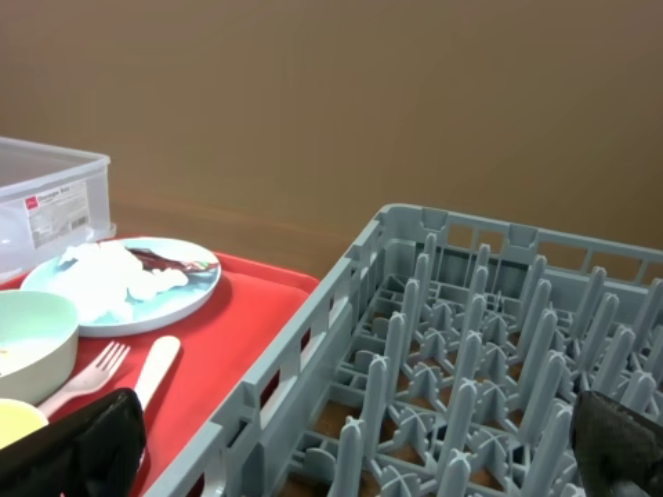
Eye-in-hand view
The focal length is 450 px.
**Question:** With respect to the gripper, is the fork located on the left or on the right?
**Answer:** left

**Question:** How far is the fork beyond where the jaws currently end, along the gripper axis?
**Answer:** 201 millimeters

